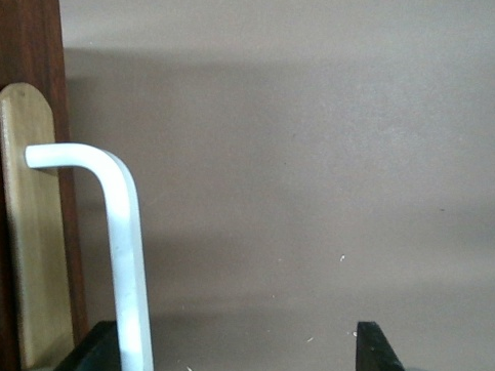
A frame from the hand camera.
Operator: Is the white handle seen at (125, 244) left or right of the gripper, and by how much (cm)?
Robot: 3.4 cm left
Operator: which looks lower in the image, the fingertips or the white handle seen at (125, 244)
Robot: the fingertips
